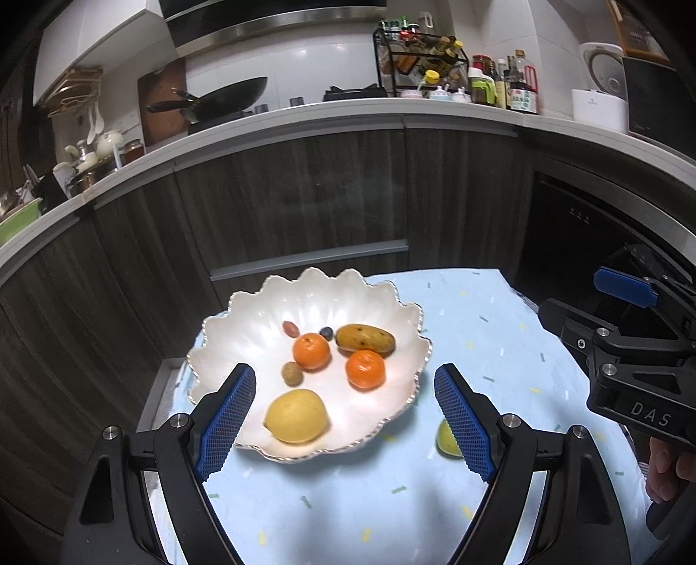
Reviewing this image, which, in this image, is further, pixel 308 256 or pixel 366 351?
pixel 308 256

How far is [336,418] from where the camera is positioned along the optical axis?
0.272m

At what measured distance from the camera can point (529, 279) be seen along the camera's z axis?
2.367ft

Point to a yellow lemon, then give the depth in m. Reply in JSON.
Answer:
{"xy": [296, 415], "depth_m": 0.227}

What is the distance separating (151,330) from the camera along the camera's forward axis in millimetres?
810

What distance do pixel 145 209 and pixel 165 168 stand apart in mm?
136

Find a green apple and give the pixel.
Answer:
[446, 439]

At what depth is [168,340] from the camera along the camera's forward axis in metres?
0.851

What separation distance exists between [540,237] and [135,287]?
1301 mm

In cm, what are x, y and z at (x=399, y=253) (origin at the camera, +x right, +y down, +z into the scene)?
(15.6, -12.4, 74.8)

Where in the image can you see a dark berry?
(326, 333)

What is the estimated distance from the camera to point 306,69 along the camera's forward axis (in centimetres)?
81.2

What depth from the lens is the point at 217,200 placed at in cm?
59.5

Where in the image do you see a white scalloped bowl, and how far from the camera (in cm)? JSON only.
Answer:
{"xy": [243, 321], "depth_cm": 36.5}

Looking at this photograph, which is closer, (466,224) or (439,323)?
(439,323)

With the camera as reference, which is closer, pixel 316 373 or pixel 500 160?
pixel 316 373

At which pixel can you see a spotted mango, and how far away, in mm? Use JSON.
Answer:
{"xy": [365, 338], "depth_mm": 309}

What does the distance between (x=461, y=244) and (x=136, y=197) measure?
38.07 inches

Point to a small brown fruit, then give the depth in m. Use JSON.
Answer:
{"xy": [291, 373], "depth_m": 0.300}

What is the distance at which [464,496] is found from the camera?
0.597ft

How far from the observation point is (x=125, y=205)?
0.540 meters

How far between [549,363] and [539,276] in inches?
20.98

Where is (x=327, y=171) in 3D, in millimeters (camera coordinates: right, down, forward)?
(-42, -301, 595)
